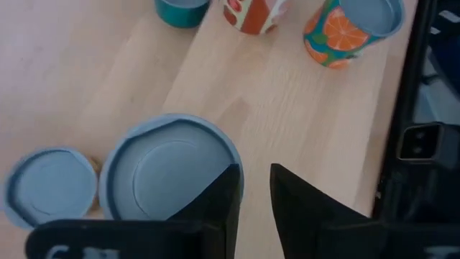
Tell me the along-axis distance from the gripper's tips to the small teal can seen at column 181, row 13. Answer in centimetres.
16.9 cm.
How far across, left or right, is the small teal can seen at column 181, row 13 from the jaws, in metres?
Left: 0.063 m.
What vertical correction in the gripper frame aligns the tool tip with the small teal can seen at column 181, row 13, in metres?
Up: 0.089 m.
